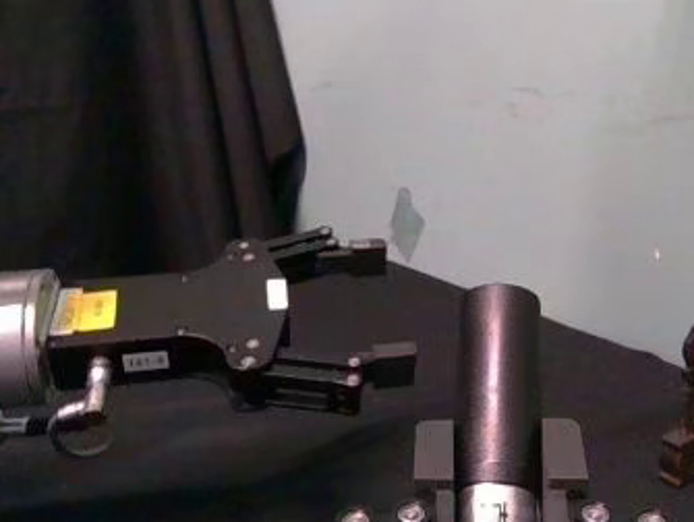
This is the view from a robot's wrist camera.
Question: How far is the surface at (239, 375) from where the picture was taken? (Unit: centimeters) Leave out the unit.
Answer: 33.8

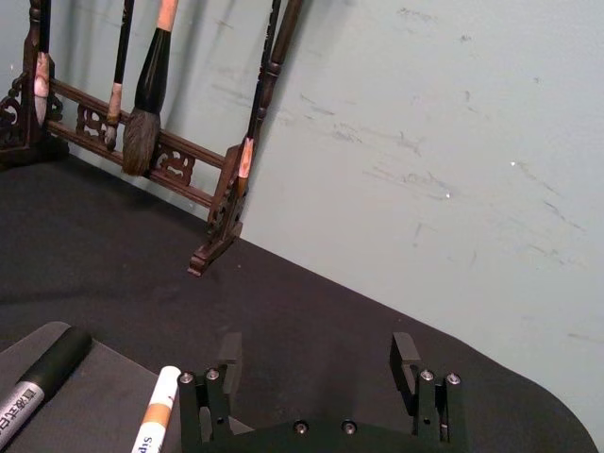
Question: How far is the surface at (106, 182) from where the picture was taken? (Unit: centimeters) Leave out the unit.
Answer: 45.3

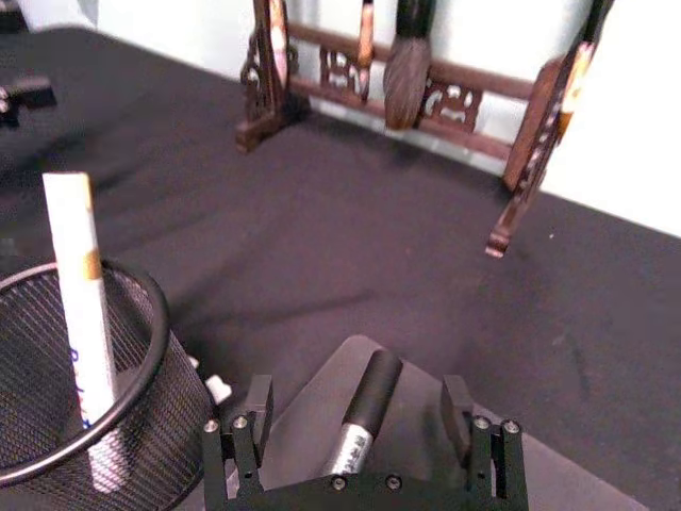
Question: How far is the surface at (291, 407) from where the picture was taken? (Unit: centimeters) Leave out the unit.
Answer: 23.0

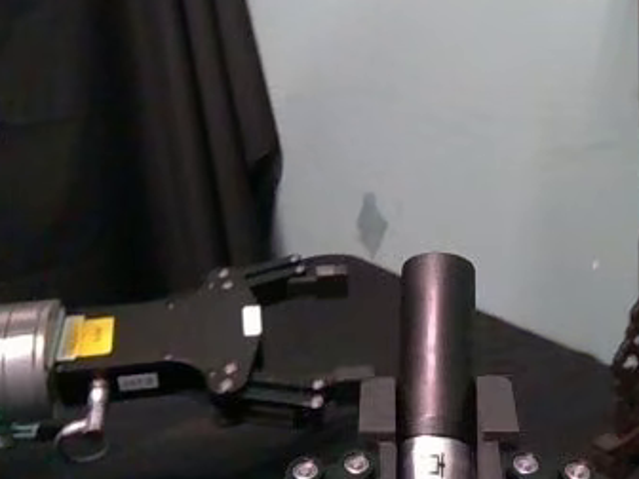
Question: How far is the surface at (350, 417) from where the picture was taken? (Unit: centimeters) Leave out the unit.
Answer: 53.6

